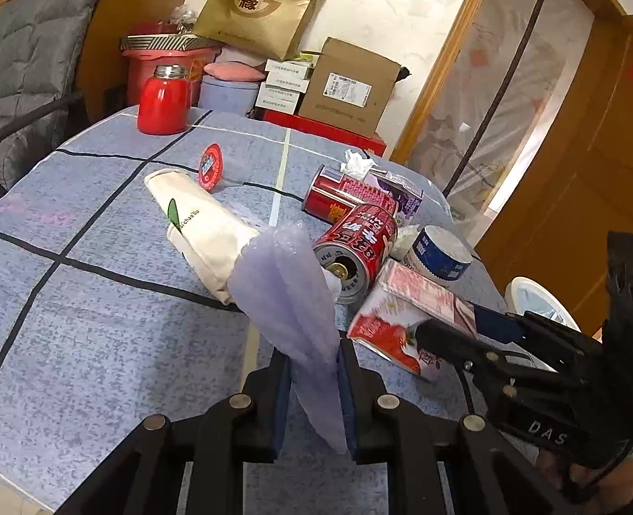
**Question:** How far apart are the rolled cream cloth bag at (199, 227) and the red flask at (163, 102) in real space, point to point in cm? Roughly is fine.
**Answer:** Around 30 cm

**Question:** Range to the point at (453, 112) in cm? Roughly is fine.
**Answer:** Around 111 cm

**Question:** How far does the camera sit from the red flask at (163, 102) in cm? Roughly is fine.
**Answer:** Around 31 cm

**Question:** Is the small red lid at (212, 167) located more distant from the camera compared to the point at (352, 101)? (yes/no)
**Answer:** No

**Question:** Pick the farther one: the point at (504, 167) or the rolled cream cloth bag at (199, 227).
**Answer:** The point at (504, 167)

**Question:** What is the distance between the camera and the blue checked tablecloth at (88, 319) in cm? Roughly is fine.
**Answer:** Around 12 cm

